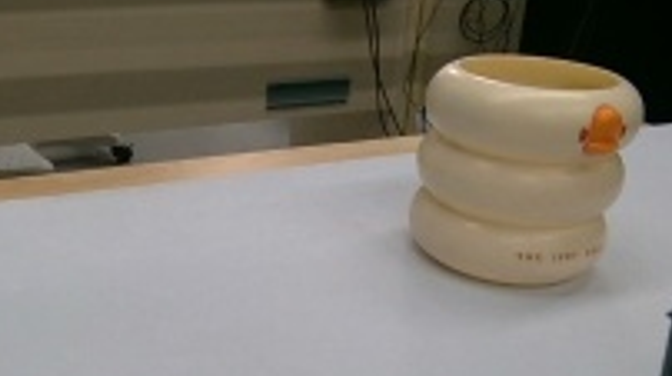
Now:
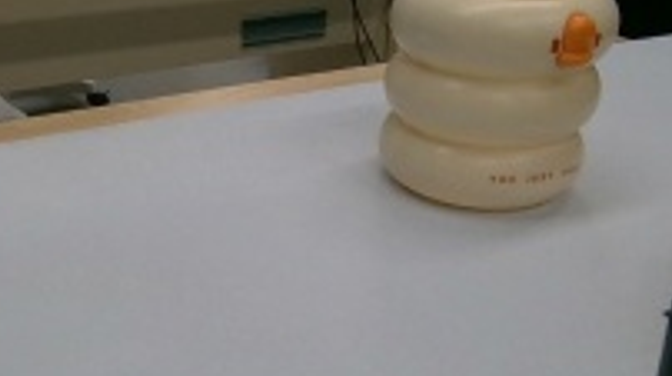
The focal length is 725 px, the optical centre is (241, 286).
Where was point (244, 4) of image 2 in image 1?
[270, 70]
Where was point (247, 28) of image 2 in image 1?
[272, 91]
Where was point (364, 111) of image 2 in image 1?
[393, 183]
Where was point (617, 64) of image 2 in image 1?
[638, 150]
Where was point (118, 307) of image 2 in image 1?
[158, 361]
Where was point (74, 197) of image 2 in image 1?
[116, 253]
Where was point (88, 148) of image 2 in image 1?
[128, 205]
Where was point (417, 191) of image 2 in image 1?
[445, 263]
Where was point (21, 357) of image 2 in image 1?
out of view
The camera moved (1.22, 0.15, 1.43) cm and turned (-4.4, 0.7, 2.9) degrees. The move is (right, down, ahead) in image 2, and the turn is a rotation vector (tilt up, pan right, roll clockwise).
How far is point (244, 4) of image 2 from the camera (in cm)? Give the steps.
In image 1: (270, 70)
Lens distortion: small
Corrected for the turn = (270, 70) rotated by (4.4, -0.7, -2.9) degrees = (249, 7)
Disparity in x = 249 - 244 = 5 px, too small to triangulate
Depth by eye: about 154.8 cm
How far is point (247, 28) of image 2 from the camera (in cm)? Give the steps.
In image 1: (272, 91)
Lens distortion: small
Corrected for the turn = (272, 91) rotated by (4.4, -0.7, -2.9) degrees = (252, 29)
Disparity in x = 252 - 247 = 5 px, too small to triangulate
Depth by eye: about 157.8 cm
